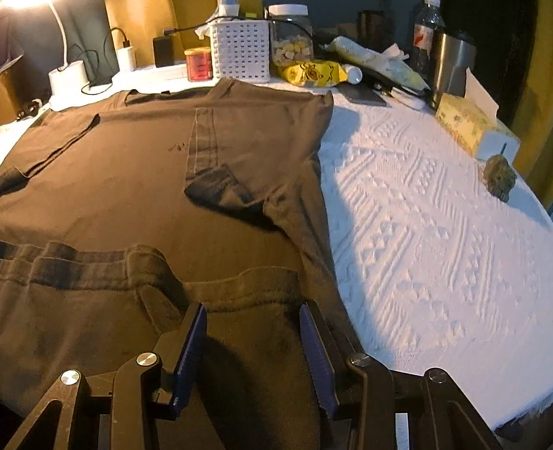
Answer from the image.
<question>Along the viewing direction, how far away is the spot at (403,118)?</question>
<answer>about 13.4 in</answer>
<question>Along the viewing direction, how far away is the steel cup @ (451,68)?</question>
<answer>about 12.9 in</answer>
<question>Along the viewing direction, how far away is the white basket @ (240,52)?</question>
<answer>about 14.6 in</answer>
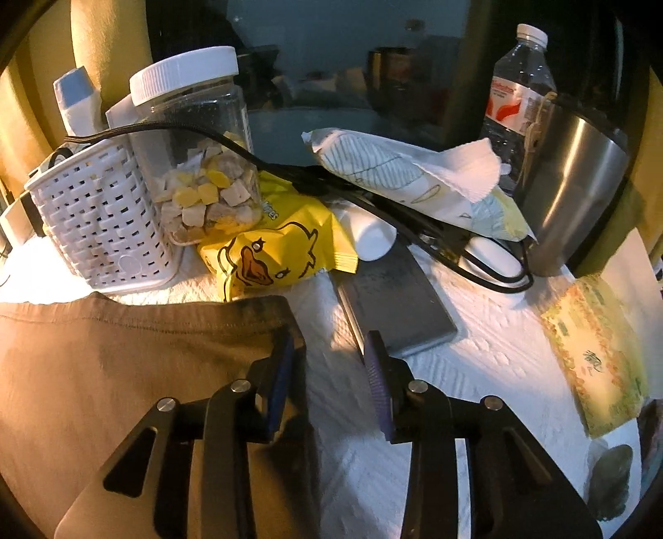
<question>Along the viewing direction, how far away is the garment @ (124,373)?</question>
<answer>about 4.4 in</answer>
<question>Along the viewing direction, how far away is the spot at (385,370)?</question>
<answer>about 3.3 in</answer>
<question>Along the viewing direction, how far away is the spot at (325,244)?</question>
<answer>about 6.0 in</answer>
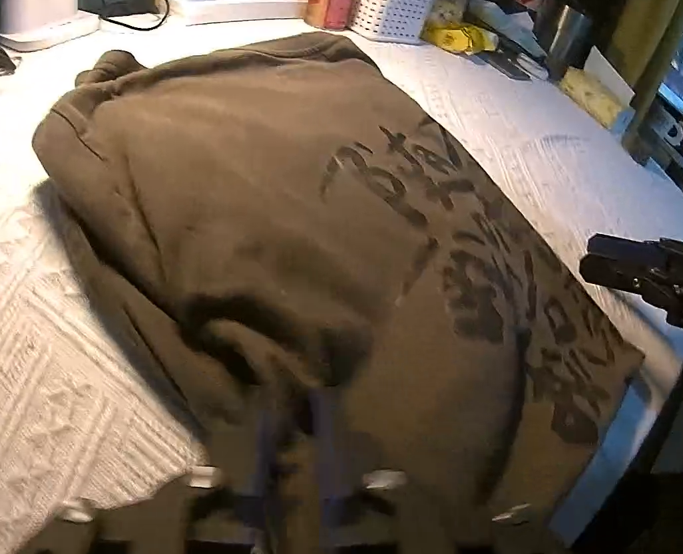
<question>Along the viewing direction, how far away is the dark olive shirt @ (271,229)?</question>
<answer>about 6.2 in</answer>
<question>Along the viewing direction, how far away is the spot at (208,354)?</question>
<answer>about 5.1 in</answer>
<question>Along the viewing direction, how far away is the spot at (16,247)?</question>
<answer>about 5.5 in</answer>
